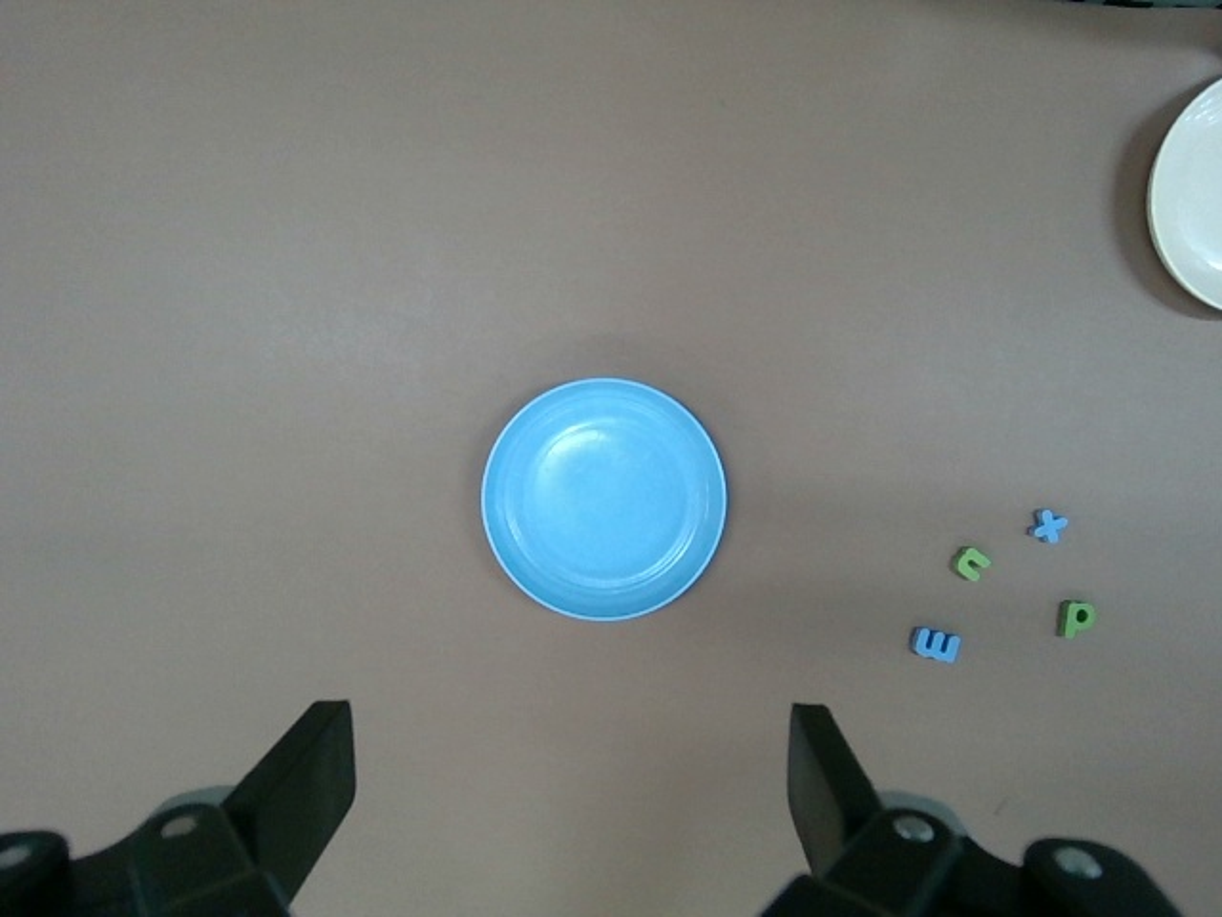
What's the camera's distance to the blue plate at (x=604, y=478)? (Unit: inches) 24.6
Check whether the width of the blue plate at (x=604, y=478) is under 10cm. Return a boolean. false
